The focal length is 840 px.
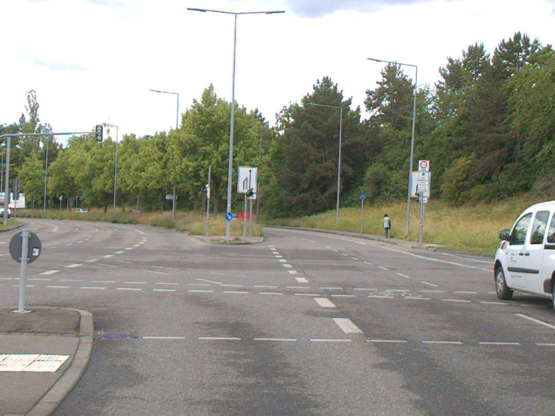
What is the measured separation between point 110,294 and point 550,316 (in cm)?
761

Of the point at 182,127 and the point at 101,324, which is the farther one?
the point at 182,127

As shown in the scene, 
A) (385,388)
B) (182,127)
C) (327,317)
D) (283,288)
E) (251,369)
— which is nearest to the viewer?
(385,388)

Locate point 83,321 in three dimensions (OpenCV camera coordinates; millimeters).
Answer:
(-2483, 1380, 10665)

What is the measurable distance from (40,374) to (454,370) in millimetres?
3958

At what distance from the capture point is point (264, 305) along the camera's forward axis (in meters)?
13.7

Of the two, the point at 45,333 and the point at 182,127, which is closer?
the point at 45,333

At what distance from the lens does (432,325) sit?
11.5m

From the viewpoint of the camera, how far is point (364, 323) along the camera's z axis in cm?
1172

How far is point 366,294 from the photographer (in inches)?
638

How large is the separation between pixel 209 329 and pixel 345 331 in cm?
176

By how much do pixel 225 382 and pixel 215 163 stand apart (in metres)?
53.5

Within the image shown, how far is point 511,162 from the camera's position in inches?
2749

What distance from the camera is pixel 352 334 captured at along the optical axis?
34.5ft

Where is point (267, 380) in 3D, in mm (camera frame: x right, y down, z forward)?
(-92, 1505, 7648)

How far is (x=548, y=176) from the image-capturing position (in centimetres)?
6448

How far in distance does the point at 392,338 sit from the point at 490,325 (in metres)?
2.30

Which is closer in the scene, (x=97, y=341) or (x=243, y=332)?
(x=97, y=341)

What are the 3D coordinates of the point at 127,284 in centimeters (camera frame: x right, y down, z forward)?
(-315, 153, 1753)

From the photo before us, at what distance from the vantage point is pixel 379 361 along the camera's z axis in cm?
884

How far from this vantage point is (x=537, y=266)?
14.1 m

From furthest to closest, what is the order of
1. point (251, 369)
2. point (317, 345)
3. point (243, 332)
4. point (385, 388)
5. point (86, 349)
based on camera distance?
point (243, 332) > point (317, 345) > point (86, 349) > point (251, 369) > point (385, 388)

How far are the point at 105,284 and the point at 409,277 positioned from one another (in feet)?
27.2
